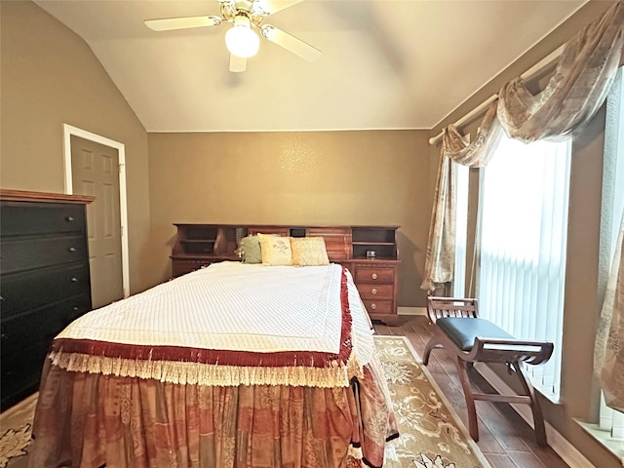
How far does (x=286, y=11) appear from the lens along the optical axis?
8.24ft

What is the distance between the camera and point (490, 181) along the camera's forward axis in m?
2.59

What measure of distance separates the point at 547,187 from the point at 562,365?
3.35 feet

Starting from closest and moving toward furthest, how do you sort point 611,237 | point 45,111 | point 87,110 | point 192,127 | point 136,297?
point 611,237
point 136,297
point 45,111
point 87,110
point 192,127

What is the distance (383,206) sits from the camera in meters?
4.04

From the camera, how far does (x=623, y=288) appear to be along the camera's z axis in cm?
121

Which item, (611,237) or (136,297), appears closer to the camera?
(611,237)

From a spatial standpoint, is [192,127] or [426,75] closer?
[426,75]

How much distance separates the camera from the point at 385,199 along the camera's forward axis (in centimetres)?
404

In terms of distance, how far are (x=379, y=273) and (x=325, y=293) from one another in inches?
69.7

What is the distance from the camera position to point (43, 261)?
210 centimetres

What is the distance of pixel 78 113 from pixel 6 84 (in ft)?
2.22

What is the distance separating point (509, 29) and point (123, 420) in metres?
3.09

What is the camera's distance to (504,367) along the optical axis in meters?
2.24

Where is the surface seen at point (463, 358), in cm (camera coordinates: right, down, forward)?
(91, 75, 191)

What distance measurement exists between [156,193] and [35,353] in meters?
2.55

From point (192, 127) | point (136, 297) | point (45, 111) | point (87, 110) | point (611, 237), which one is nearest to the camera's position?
point (611, 237)

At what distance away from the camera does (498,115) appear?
2.04 m

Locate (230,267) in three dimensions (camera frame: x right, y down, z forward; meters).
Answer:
(-0.78, 0.32, 3.03)

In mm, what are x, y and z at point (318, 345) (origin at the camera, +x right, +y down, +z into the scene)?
(26, 457, 1297)

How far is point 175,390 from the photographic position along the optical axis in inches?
51.4

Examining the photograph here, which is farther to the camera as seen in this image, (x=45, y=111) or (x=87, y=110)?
(x=87, y=110)

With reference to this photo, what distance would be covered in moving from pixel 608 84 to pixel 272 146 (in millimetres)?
3304
